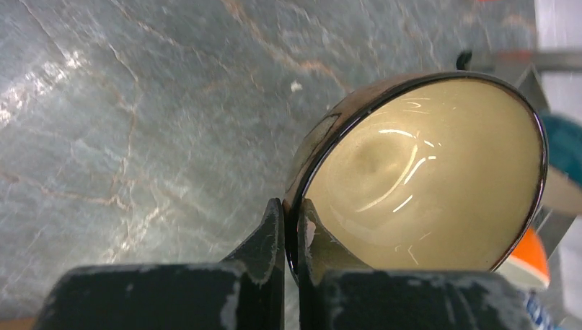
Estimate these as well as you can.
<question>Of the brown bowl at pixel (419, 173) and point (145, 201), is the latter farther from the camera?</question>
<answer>yes</answer>
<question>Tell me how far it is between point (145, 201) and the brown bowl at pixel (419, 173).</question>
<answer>approximately 194 mm</answer>
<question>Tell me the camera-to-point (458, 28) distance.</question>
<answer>approximately 326 mm</answer>
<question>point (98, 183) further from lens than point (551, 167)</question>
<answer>no</answer>
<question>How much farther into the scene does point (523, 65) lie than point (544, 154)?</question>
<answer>approximately 134 mm</answer>
